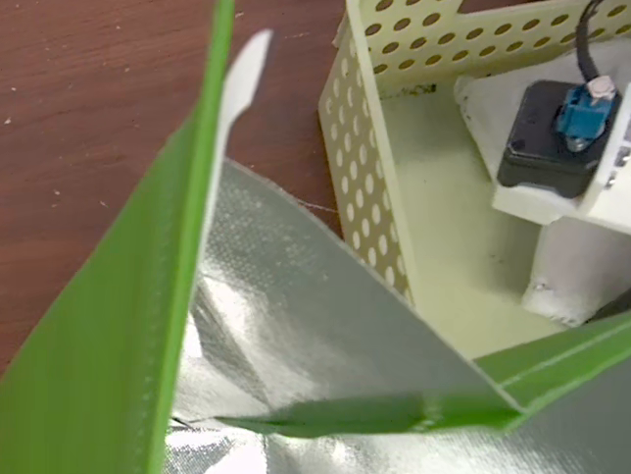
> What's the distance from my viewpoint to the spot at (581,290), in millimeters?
413 millimeters
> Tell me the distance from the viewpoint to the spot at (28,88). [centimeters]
38.9 centimeters
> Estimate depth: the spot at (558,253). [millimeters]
409 millimeters
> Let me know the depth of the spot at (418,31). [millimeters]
394 millimeters
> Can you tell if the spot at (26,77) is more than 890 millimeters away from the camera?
no
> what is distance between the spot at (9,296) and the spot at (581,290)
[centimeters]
30.5 centimeters
